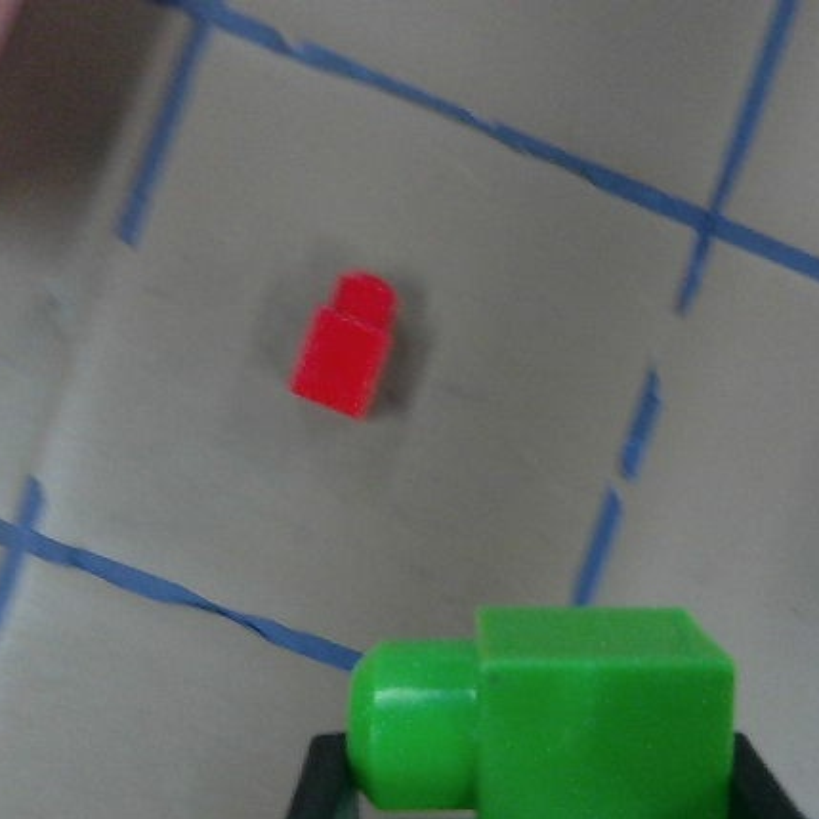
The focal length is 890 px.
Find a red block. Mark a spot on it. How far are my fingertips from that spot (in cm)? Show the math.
Where the fingertips would meet: pixel (527, 777), depth ~ 16.0 cm
Red block: pixel (346, 348), depth ~ 38.4 cm
Ahead = object depth - fingertip depth = 38.4 - 16.0 = 22.4 cm
Right of the fingertips ~ -6.2 cm
Down from the fingertips ~ -10.5 cm
Straight-line distance = sqrt(ahead**2 + right**2 + down**2) = sqrt(22.4**2 + (-6.2)**2 + (-10.5)**2) = 25.5 cm
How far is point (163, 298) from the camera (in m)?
0.399
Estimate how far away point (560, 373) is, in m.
0.402
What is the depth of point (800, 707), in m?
0.403
